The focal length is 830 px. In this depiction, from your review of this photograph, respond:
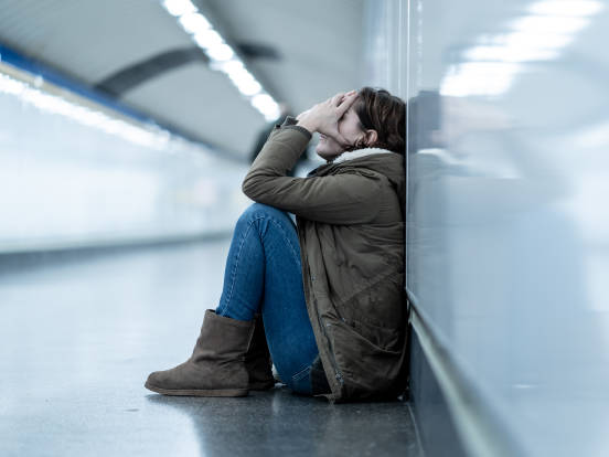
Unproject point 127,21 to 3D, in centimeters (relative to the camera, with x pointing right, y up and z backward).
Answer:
(-356, 415, -1656)

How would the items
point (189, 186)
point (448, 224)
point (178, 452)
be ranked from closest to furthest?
1. point (448, 224)
2. point (178, 452)
3. point (189, 186)

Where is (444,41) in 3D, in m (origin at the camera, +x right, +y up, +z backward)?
(0.36, 0.48, -2.11)

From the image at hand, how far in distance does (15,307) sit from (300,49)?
12.6m

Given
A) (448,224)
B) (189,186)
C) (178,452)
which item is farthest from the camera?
(189,186)

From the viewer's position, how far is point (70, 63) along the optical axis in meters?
17.0

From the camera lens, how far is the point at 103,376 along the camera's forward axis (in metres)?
4.01

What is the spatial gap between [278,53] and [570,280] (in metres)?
19.8

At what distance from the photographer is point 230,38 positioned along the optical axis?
17.9 meters

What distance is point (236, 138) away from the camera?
36775 mm

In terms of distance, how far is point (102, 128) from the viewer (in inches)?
805

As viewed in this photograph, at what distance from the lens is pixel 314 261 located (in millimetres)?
3179

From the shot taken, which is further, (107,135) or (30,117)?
(107,135)

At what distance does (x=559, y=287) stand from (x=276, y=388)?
279 centimetres

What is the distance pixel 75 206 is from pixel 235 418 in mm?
15744

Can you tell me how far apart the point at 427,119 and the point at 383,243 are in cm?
90

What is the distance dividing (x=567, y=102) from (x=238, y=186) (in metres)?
44.9

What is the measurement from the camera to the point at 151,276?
40.0 ft

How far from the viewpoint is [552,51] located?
101cm

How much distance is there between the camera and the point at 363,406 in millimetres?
3212

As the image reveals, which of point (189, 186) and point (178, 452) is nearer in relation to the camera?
point (178, 452)

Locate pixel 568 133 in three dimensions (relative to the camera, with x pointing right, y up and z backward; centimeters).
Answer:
(30, 11, -94)
